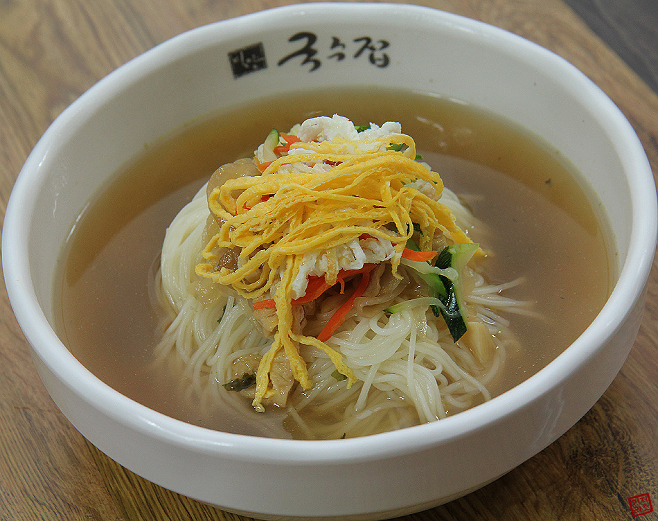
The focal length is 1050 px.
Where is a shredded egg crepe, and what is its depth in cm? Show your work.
Pixel: (321, 222)
Edge pixels: (244, 296), (410, 138)
Span in pixels = √((410 − 244)² + (296 − 138)²) = 229 px
Real span ≈ 6.5 cm
Distance = focal length × real span / span in pixels = 1050 × 6.5 / 229 = 29.8 cm
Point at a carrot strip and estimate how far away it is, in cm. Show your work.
Pixel: (316, 287)
Edge pixels: (253, 308), (374, 265)
Span in pixels = √((374 − 253)² + (308 − 265)²) = 128 px
Real span ≈ 3.6 cm
Distance = focal length × real span / span in pixels = 1050 × 3.6 / 128 = 29.5 cm
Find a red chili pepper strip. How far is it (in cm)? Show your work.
Pixel: (344, 309)
Edge pixels: (321, 341), (370, 270)
Span in pixels = √((370 − 321)² + (341 − 270)²) = 86 px
Real span ≈ 2.5 cm
Distance = focal length × real span / span in pixels = 1050 × 2.5 / 86 = 30.5 cm
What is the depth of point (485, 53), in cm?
36.0
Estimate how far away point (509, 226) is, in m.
0.354
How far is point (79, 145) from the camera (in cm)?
34.0
